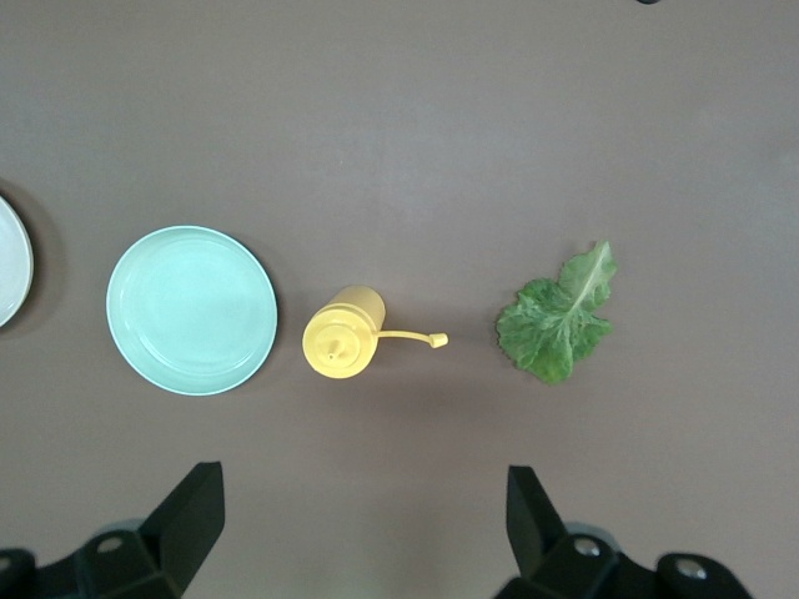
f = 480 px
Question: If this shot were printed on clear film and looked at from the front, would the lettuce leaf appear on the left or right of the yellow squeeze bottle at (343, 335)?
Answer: right

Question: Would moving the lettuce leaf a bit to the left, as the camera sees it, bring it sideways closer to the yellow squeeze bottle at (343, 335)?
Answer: yes

